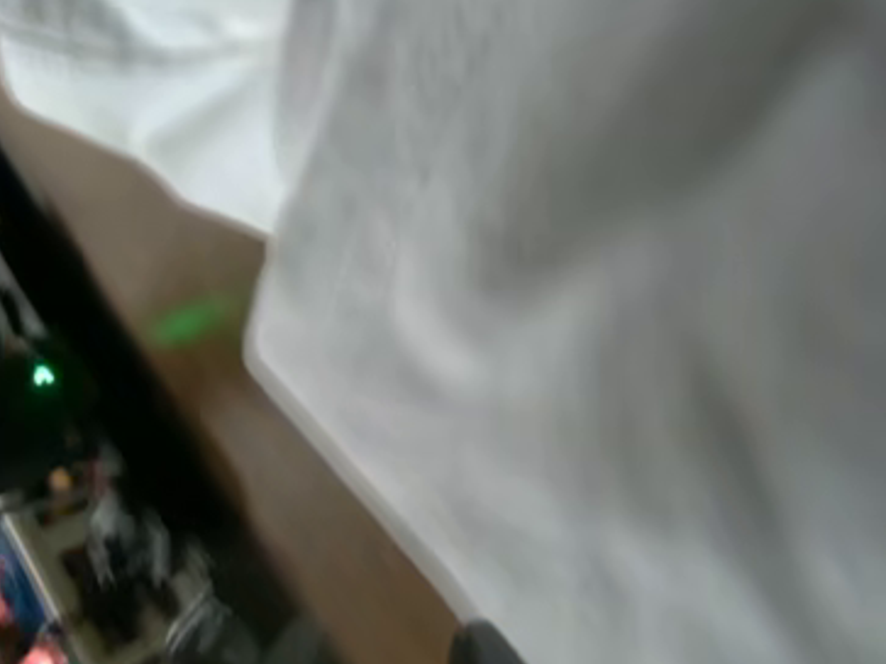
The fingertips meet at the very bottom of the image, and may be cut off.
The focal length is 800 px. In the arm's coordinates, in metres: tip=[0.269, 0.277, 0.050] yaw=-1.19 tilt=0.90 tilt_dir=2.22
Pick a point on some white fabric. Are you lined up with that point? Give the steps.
White fabric: pixel (713, 345)
Spot straight below the gripper: (695, 435)
Gap right in the picture ≈ -0.001 m
Gap up in the picture ≈ 0.017 m
Picture right, in the arm's axes = (cos(yaw), sin(yaw)) = (cos(-1.19), sin(-1.19)) = (0.372, -0.928)
Picture up, in the arm's axes = (-sin(yaw), cos(yaw)) = (0.928, 0.372)
Move = gap right × picture right + gap up × picture up = -0.001 × (0.372, -0.928) + 0.017 × (0.928, 0.372) = (0.015, 0.007) m
Goal = tip + move = (0.269, 0.277) + (0.015, 0.007) = (0.284, 0.284) m
Distance to move = √(0.015² + 0.007²) = 0.017 m
Lined up (within 0.02 m)? 0.017 < 0.02, so yes
